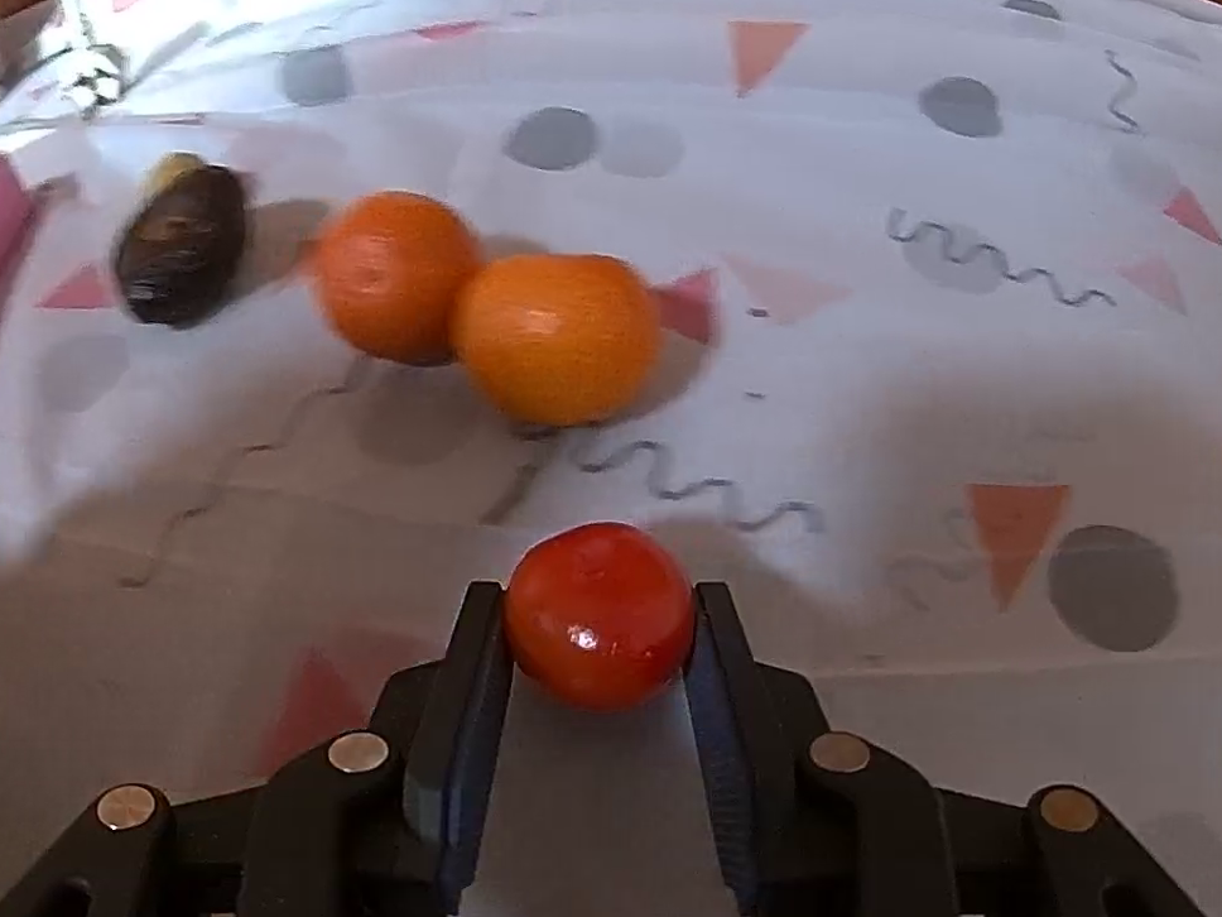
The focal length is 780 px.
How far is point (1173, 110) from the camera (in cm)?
21.1
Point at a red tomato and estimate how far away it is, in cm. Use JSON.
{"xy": [601, 615], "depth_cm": 10.3}
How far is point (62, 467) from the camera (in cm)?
16.2
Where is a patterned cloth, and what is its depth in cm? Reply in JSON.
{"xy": [1116, 398], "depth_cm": 15.8}
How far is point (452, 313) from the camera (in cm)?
16.7
